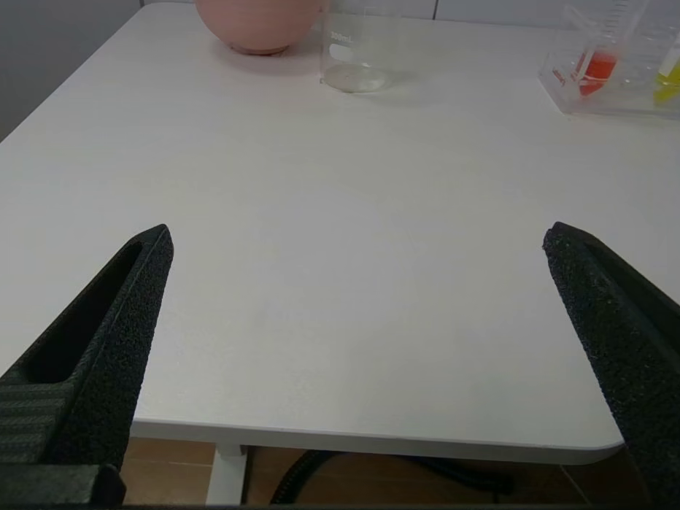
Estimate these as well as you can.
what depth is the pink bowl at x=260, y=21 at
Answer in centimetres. about 47.0 cm
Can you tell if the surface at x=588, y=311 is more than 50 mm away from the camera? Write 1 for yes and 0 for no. 1
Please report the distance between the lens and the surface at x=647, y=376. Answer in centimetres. about 8.4 cm
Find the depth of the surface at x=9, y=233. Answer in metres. about 0.291 m
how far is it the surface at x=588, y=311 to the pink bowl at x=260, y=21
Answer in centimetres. about 46.2 cm
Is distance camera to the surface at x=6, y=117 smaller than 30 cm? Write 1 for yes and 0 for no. 0
